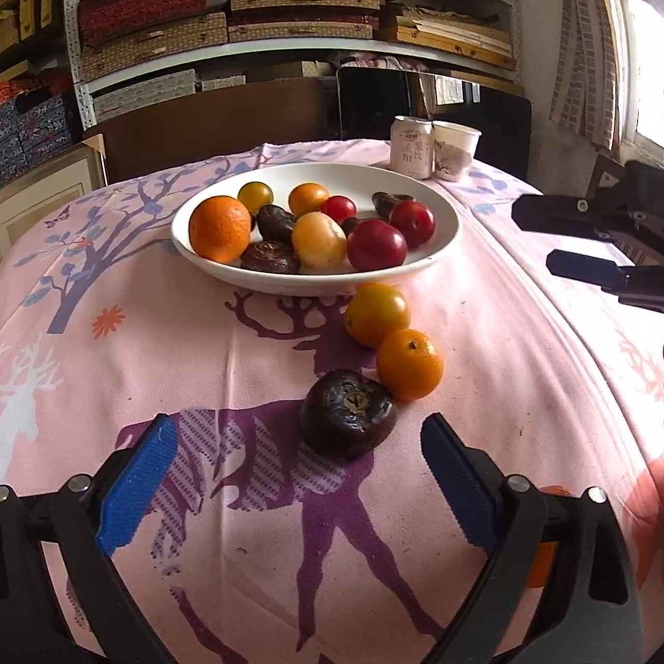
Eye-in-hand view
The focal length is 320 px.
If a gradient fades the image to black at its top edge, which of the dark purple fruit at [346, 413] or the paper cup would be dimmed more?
The paper cup.
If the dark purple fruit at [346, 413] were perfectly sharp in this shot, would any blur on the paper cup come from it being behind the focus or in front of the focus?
Behind the focus.
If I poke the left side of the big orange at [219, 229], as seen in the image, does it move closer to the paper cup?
Yes.
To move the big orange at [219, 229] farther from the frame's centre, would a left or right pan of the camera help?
Right.
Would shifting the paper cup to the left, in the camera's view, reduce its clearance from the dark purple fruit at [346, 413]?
Yes.
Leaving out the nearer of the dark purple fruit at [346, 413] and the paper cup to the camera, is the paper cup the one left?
Yes.
